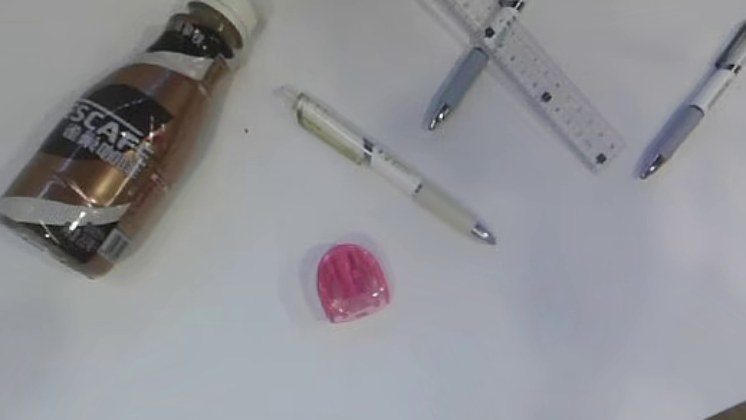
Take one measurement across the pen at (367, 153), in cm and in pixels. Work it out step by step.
True span ≈ 14.9 cm
Endpoints: (280, 92), (494, 244)
Span in pixels = √((494 - 280)² + (244 - 92)²) = 262 px
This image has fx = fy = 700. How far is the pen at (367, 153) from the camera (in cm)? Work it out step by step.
Depth = focal length × true span / span in pixels = 700 × 14.9 / 262 = 39.8 cm
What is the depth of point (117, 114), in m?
0.336
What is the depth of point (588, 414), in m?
0.412
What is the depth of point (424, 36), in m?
0.420
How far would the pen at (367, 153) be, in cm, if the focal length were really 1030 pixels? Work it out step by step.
Depth = focal length × true span / span in pixels = 1030 × 14.9 / 262 = 58.6 cm
